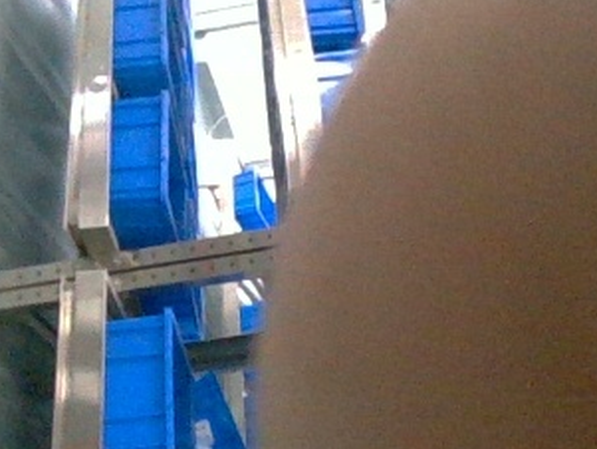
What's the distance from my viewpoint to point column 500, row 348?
50 millimetres
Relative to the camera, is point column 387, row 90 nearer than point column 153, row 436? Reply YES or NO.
YES
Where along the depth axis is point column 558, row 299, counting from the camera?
48 millimetres
